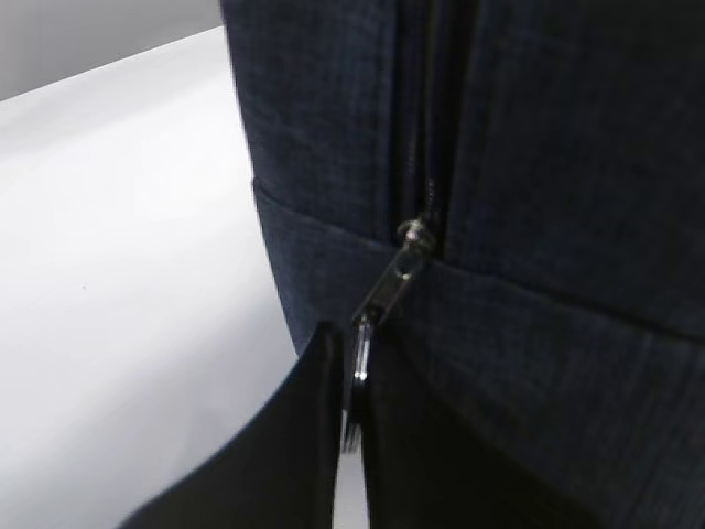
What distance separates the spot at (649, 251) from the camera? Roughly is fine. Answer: approx. 7cm
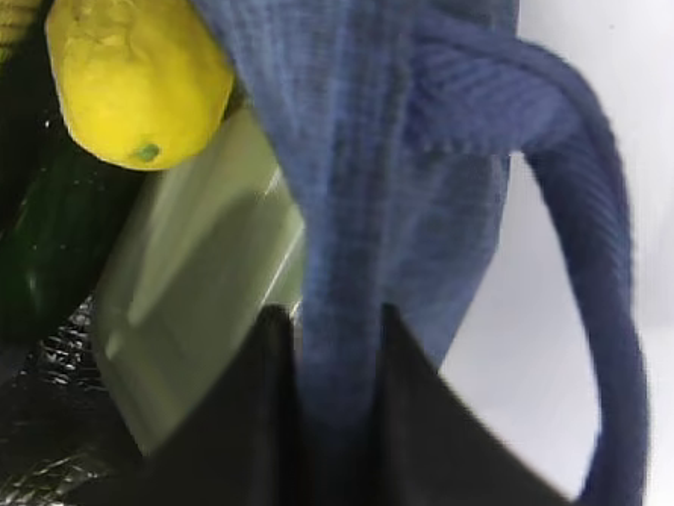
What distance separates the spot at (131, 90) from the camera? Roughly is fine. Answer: approx. 19cm
